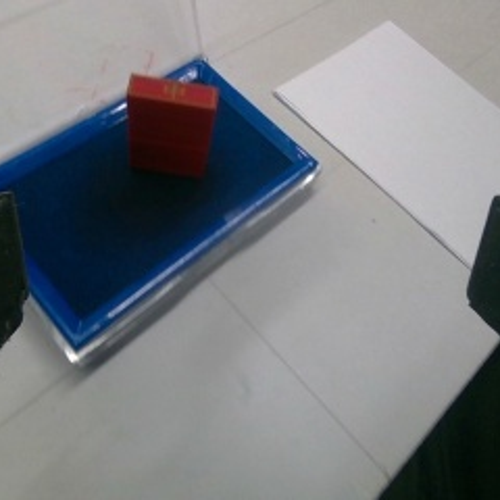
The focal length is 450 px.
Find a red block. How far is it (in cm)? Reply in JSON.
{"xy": [173, 123], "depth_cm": 16.8}
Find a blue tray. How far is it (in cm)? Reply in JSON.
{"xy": [88, 271], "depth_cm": 17.1}
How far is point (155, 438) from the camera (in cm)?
16.1
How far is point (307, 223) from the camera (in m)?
0.21
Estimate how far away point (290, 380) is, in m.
0.18
